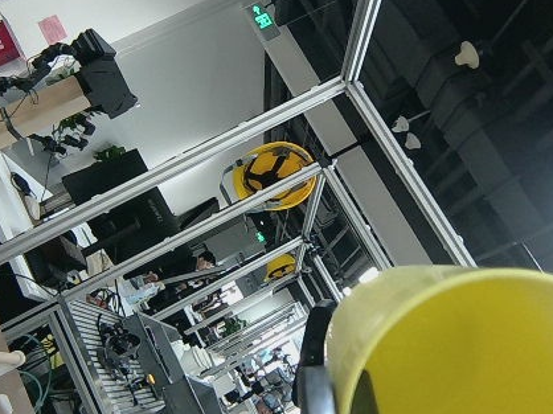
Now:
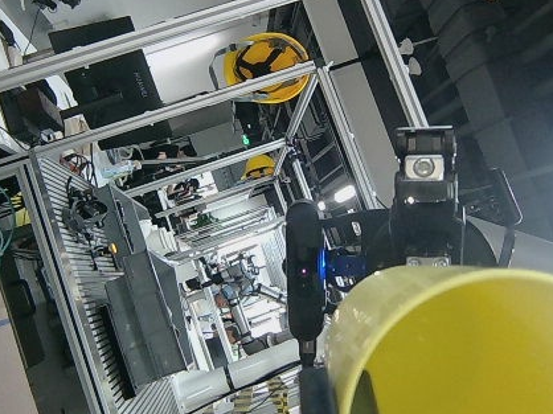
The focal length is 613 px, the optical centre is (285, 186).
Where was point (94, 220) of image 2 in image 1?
[129, 353]
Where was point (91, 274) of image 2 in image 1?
[133, 410]
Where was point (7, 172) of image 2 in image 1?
[39, 321]
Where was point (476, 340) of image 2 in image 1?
moved
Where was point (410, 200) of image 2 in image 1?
moved
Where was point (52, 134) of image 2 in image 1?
[77, 274]
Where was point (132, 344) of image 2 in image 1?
out of view
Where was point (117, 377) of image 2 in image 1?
out of view
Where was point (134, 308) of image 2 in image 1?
out of view
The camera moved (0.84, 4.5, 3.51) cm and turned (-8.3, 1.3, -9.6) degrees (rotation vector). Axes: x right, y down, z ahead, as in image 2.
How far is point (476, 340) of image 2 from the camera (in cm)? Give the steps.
In image 1: it moved, so can't triangulate
Estimated depth ≈ 19.0 cm
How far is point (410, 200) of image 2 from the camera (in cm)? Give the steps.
In image 1: it moved, so can't triangulate
Estimated depth ≈ 26.5 cm
